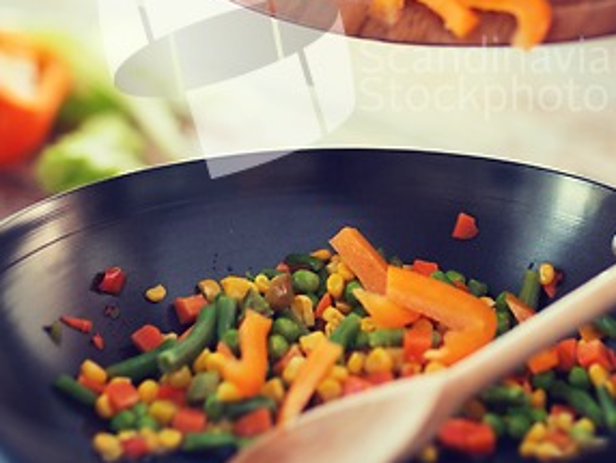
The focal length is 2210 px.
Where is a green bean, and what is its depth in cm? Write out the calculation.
Pixel: (192, 341)
Edges: (164, 373), (216, 304)
Apparent size = √((216 − 164)² + (373 − 304)²) = 86 px
True size ≈ 3.3 cm
Depth = focal length × true size / apparent size = 2210 × 3.3 / 86 = 84.8 cm
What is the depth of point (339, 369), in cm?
83.7
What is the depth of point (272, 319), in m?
0.882
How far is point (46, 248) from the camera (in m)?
0.875
